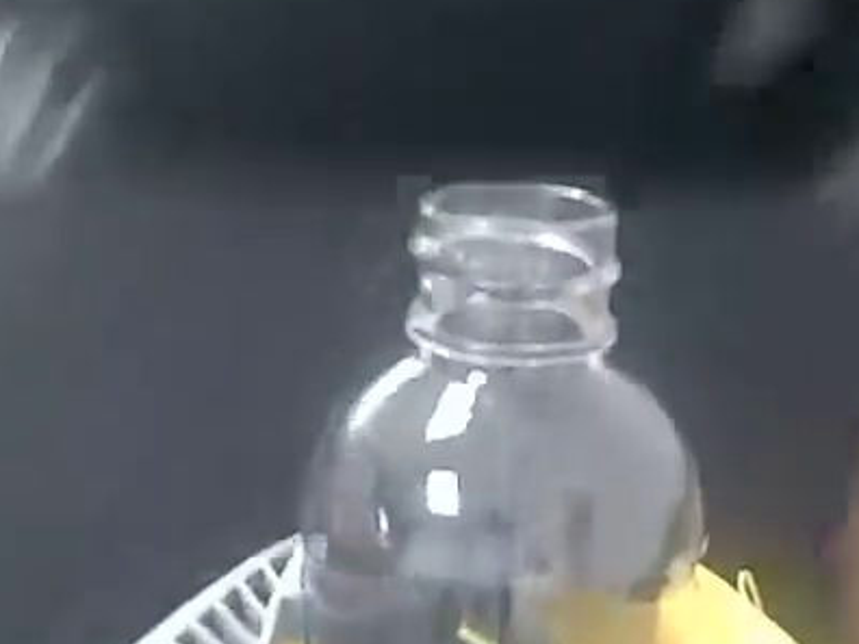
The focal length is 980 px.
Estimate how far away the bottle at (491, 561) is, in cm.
10.8
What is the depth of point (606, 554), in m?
0.101
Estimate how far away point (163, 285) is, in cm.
45.7
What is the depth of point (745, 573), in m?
0.310
